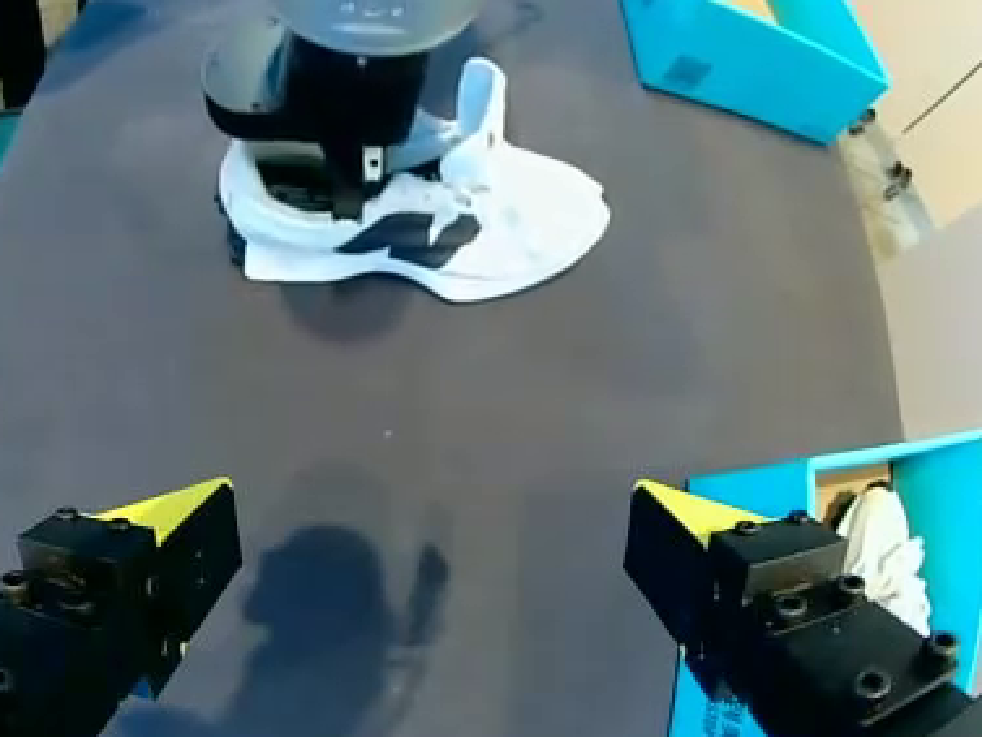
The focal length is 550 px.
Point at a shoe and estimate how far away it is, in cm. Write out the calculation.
Location: (483, 230)
Endpoints: (241, 263), (546, 158)
Size in pixels = sqrt((546 - 241)^2 + (263 - 158)^2) = 323 px
True size: about 24.4 cm
Distance from the camera = focal length * true size / size in pixels = 550 * 24.4 / 323 = 41.5 cm
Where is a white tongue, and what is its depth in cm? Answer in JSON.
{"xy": [464, 160], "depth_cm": 34.3}
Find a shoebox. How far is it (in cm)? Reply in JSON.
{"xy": [743, 27], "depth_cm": 43.5}
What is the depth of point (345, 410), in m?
0.379
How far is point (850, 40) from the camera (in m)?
0.508
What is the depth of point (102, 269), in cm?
38.3
